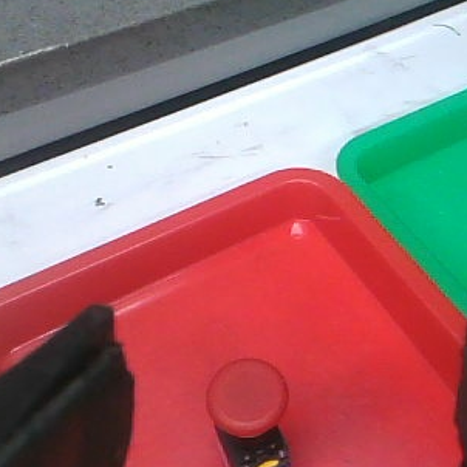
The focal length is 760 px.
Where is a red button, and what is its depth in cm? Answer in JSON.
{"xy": [246, 393], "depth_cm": 35.2}
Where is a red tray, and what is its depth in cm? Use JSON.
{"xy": [280, 272], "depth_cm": 49.5}
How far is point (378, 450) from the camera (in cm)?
41.3
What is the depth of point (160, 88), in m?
0.597
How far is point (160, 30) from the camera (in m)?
0.545
